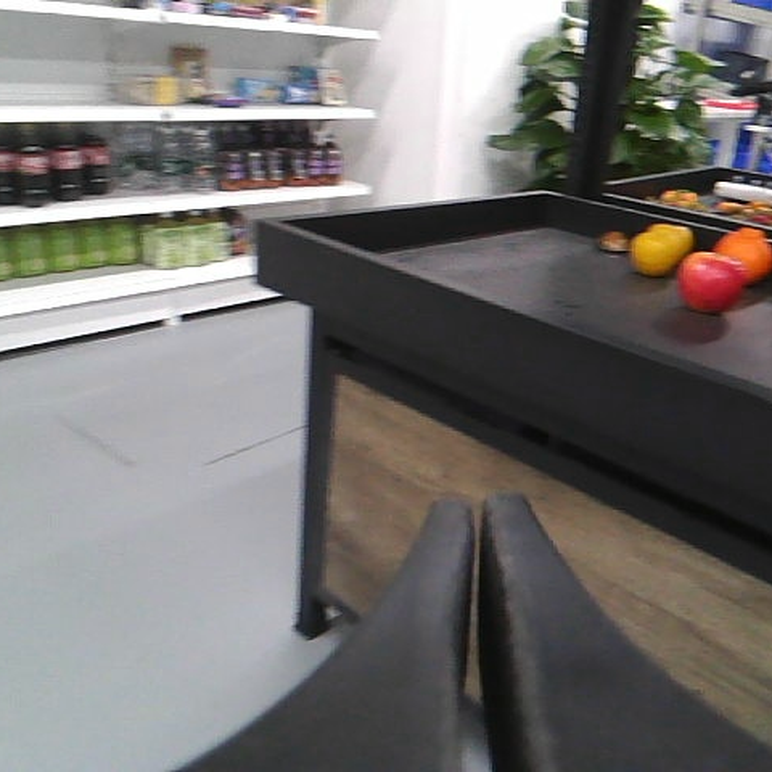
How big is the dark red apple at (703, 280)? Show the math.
Real size ≈ 9.1 cm
Edges: (678, 277), (741, 287)
Size in pixels = √((741 − 678)² + (287 − 277)²) = 64 px
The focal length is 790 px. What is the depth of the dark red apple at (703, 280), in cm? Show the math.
Depth = focal length × real size ÷ size in pixels = 790 × 9.1 ÷ 64 = 112.3 cm
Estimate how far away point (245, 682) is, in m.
1.30
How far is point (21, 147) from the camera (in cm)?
244.3
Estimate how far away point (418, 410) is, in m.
1.12
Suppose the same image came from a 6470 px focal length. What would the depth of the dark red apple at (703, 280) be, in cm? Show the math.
Depth = focal length × real size ÷ size in pixels = 6470 × 9.1 ÷ 64 = 920.0 cm
